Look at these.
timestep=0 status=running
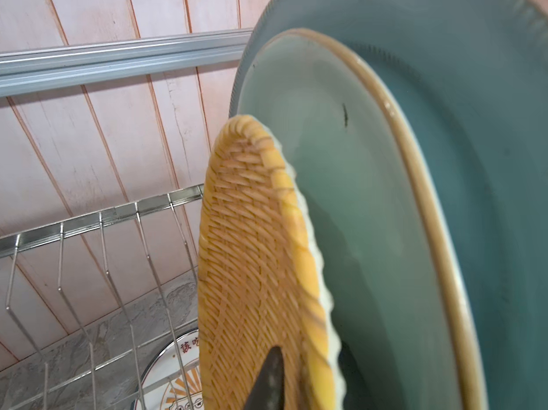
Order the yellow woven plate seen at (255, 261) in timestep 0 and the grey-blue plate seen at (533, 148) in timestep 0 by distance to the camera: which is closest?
Between the yellow woven plate seen at (255, 261) in timestep 0 and the grey-blue plate seen at (533, 148) in timestep 0, the one that comes first in depth is the grey-blue plate.

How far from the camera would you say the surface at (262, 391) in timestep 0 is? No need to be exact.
The z-distance from the camera to the surface at (262, 391) in timestep 0 is 3 in.

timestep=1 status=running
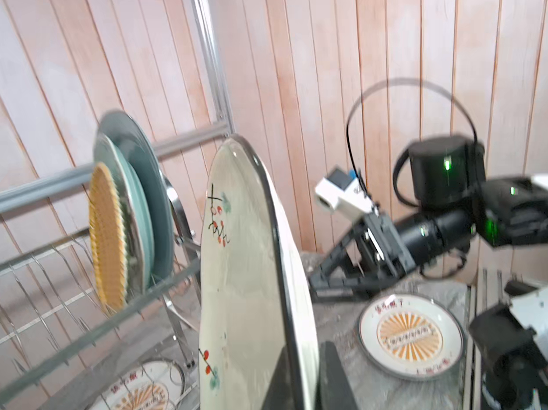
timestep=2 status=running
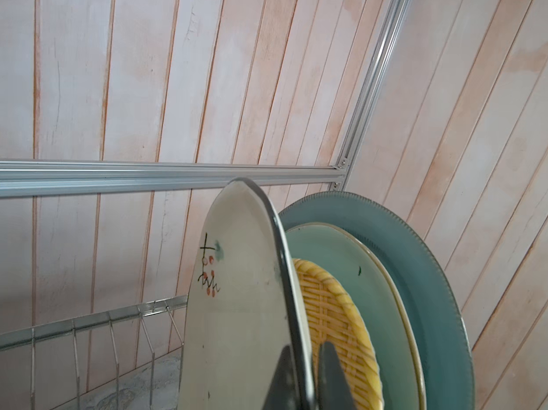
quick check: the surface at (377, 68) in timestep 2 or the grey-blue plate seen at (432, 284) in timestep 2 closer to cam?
Between the surface at (377, 68) in timestep 2 and the grey-blue plate seen at (432, 284) in timestep 2, the one closer to the camera is the grey-blue plate seen at (432, 284) in timestep 2.

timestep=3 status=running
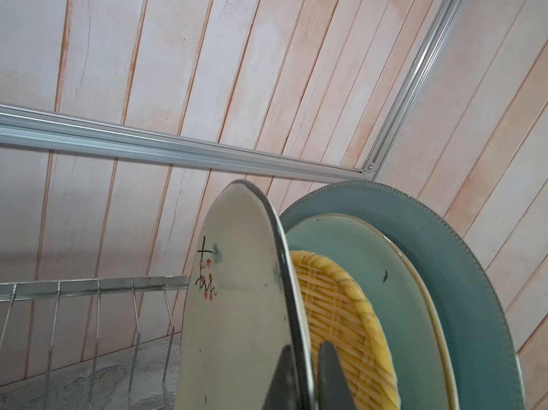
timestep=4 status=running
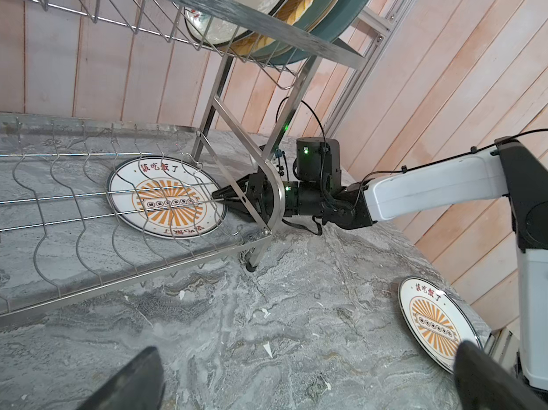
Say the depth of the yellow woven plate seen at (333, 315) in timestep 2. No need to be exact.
Looking through the camera, the yellow woven plate seen at (333, 315) in timestep 2 is about 8 in away.

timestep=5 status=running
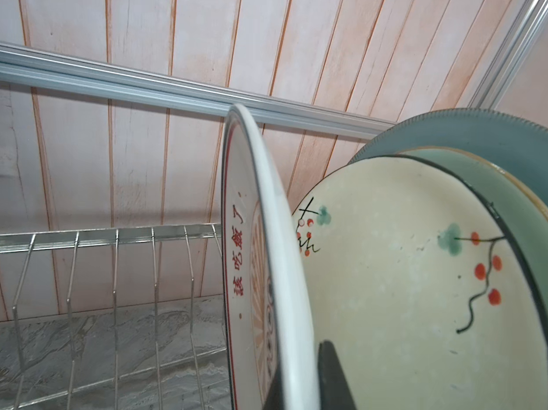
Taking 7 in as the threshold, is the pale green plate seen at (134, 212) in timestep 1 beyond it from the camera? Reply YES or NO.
YES.

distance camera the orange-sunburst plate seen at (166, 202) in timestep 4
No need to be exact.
The orange-sunburst plate seen at (166, 202) in timestep 4 sits 20 in from the camera.

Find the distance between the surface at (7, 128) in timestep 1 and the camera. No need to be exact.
The estimated depth of the surface at (7, 128) in timestep 1 from the camera is 24 in.

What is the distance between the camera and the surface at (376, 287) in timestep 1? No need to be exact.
The distance from the camera to the surface at (376, 287) in timestep 1 comes out to 11 in.

